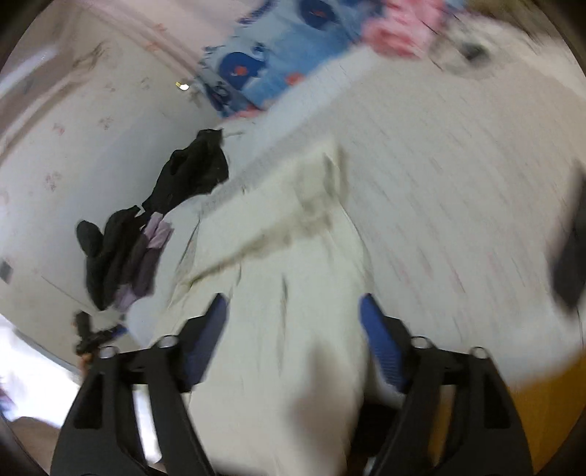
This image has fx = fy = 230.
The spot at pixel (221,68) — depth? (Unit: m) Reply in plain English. It's 0.928 meters away.
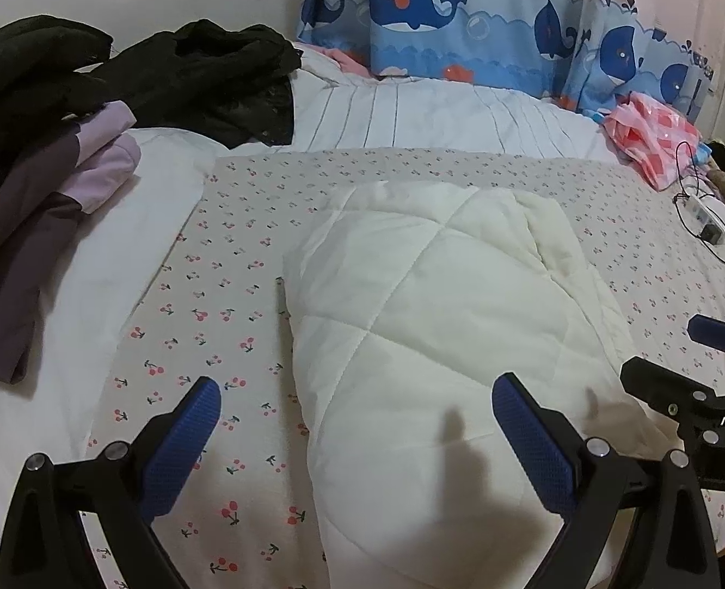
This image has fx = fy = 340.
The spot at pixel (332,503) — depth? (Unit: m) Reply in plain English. It's 0.125 meters away.
